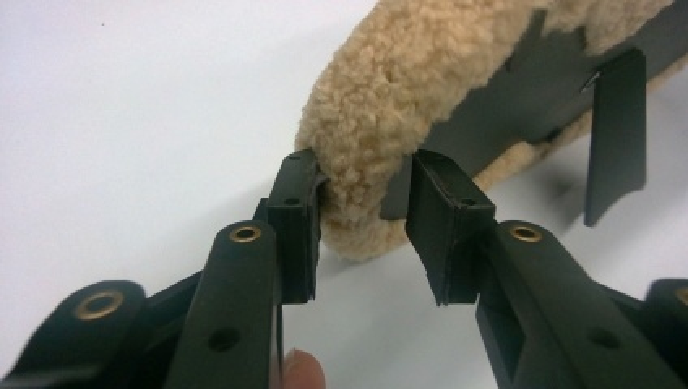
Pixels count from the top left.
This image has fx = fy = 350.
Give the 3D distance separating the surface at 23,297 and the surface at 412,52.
about 18.3 centimeters

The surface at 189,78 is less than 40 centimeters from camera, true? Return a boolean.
true

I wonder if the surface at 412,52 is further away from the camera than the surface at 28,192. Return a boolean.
false

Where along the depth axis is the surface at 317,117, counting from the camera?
about 9.9 centimeters

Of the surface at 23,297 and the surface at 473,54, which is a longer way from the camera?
the surface at 23,297

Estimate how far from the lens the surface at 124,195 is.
about 18.0 centimeters

